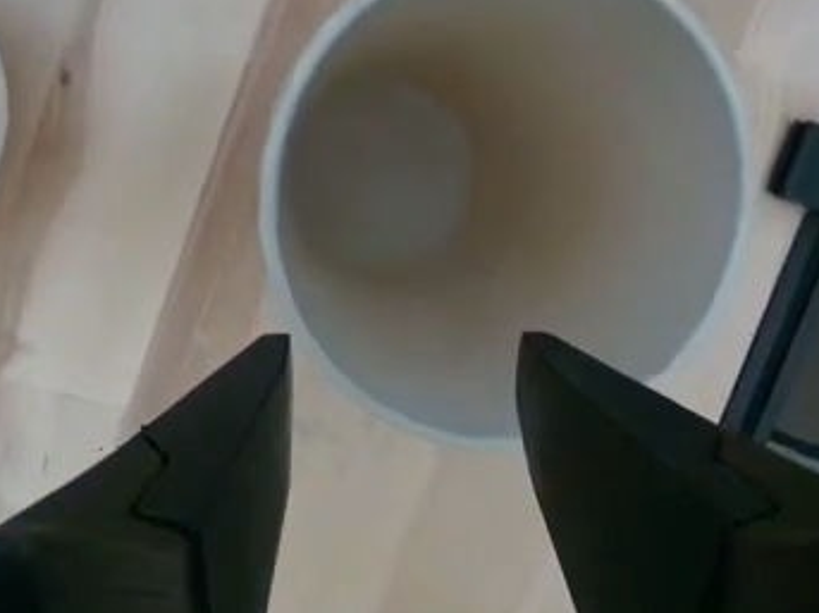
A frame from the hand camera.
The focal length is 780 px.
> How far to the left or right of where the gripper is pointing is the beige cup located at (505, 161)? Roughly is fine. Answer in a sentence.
For the fingers to line up with the beige cup located at (505, 161), the hand should shift 3 cm right.
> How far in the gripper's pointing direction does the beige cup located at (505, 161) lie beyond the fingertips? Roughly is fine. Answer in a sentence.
In the pointing direction, the distance still to close between the jaws and the beige cup located at (505, 161) is 11 cm.
